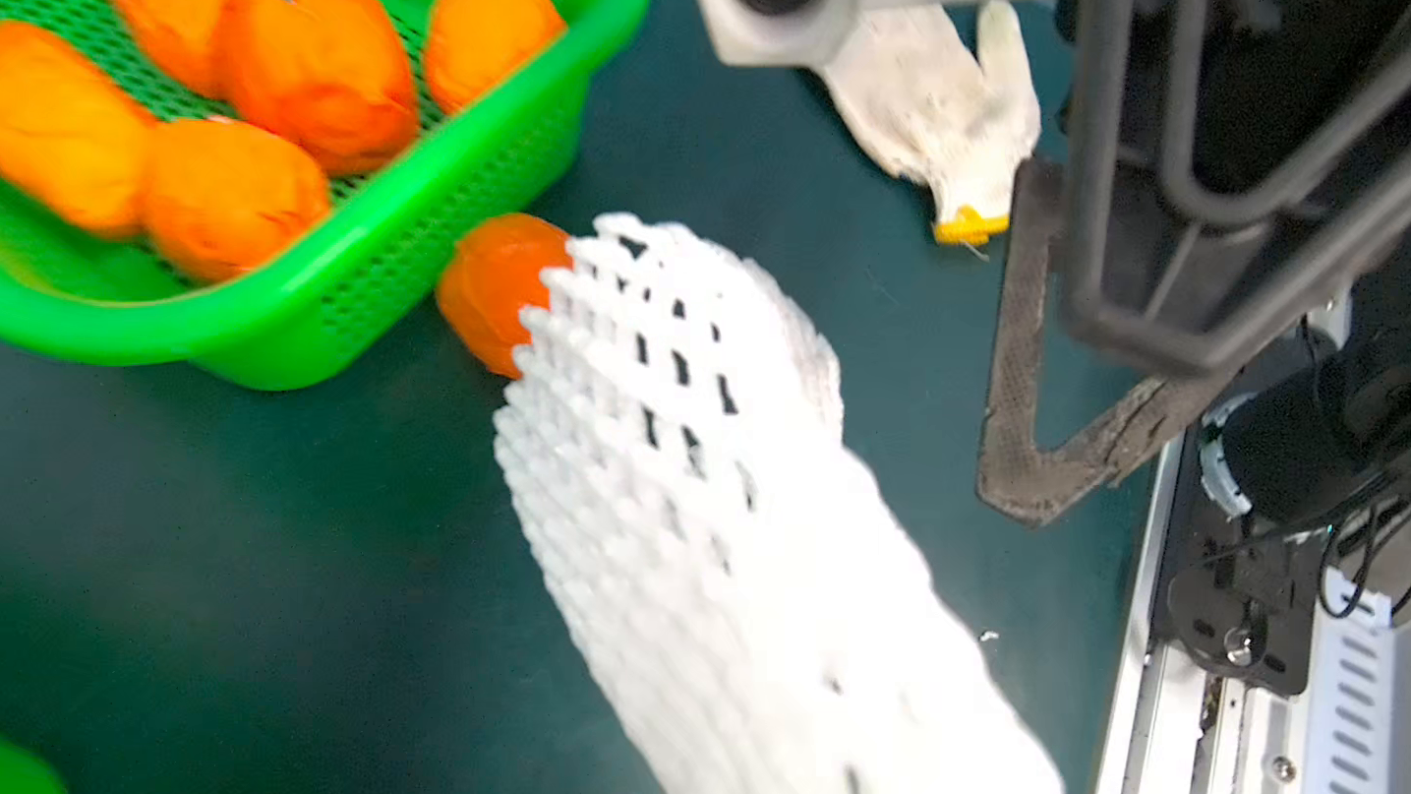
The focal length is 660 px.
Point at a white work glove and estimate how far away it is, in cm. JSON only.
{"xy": [940, 112], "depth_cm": 36.3}
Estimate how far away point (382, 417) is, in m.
0.276
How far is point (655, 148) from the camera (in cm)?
34.2
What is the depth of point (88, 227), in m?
0.235
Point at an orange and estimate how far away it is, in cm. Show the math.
Pixel: (513, 247)
Edge pixels: (469, 350), (531, 217)
Size in the image = sqrt((531 - 469)**2 + (350 - 217)**2) = 147 px
True size ~ 5.4 cm
Distance = focal length * true size / size in the image = 660 * 5.4 / 147 = 24.2 cm
